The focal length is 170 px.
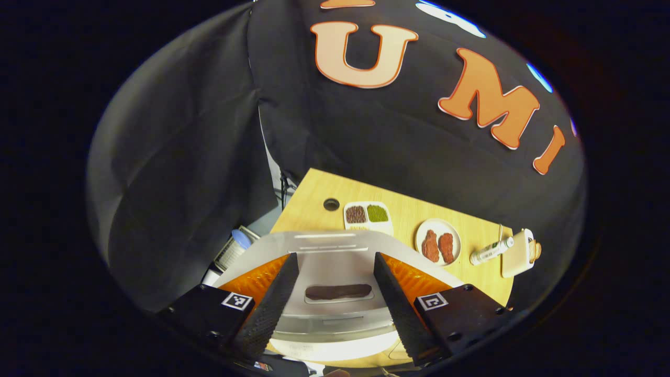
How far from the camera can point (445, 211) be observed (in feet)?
2.079

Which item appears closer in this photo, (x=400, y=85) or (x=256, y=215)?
(x=400, y=85)

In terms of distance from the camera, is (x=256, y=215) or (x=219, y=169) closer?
(x=219, y=169)

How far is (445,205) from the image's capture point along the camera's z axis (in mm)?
656

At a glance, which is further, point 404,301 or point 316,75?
point 316,75

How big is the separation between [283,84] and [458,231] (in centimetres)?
102.3

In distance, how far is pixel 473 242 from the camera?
50.9 cm

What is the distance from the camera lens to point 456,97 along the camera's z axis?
318 millimetres

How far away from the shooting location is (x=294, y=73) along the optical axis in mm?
489

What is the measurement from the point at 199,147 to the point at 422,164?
2.811 ft

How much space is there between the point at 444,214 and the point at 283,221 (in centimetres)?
65.7

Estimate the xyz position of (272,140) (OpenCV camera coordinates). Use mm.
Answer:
(-354, -325, 861)

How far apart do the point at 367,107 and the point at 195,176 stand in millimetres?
713

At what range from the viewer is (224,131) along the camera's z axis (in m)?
0.560

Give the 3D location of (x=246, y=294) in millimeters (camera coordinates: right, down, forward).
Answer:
(-55, 73, 74)

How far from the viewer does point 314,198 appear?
0.613 meters

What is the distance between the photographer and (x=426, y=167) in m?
0.569

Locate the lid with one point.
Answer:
(335, 261)
